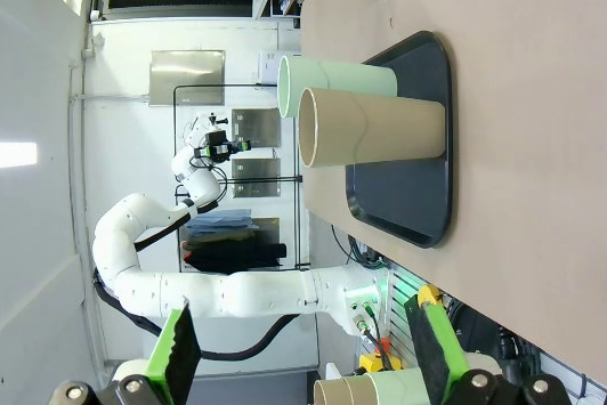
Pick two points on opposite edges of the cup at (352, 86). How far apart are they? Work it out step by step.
Actual size ≈ 17.2 cm
Edges: (277, 86), (397, 86)
Size in the image = 397 - 277 = 120 px
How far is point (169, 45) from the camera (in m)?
4.375
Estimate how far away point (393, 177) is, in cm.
58.8
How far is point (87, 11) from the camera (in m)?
4.002
